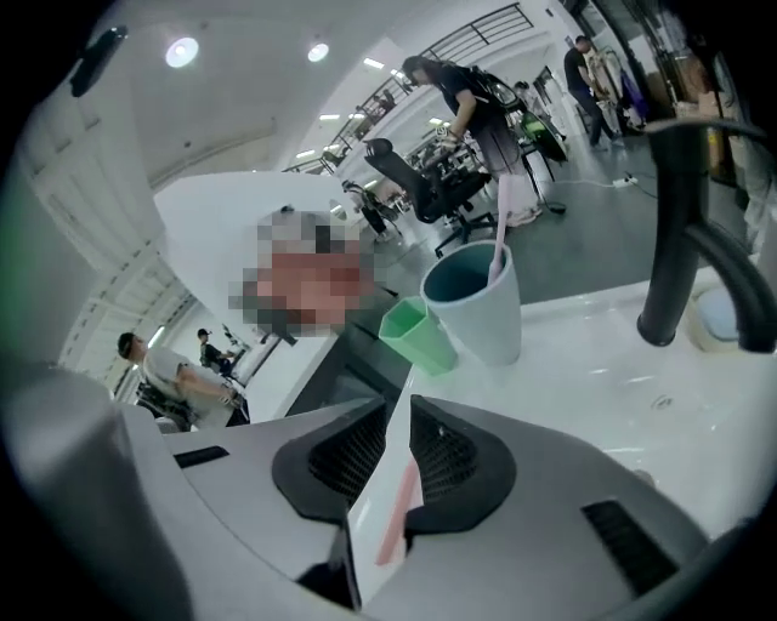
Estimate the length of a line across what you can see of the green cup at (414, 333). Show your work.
Physical size ~ 11.1 cm
Edges: (390, 309), (451, 369)
Size in pixels = sqrt((451 - 390)**2 + (369 - 309)**2) = 86 px
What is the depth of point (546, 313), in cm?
18.7
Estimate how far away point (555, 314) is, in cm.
17.9
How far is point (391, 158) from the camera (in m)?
1.182
